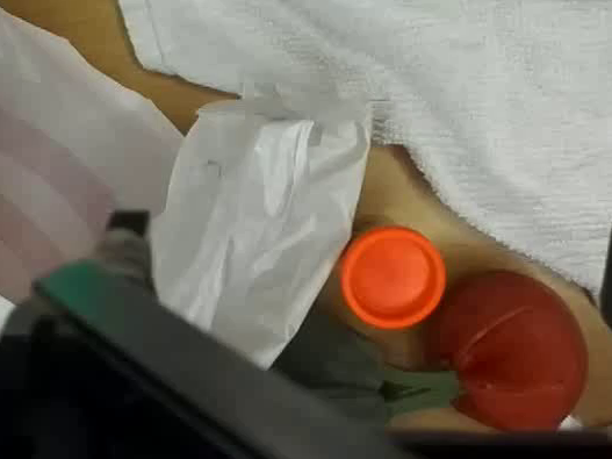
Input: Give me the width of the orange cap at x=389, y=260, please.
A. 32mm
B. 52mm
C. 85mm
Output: B
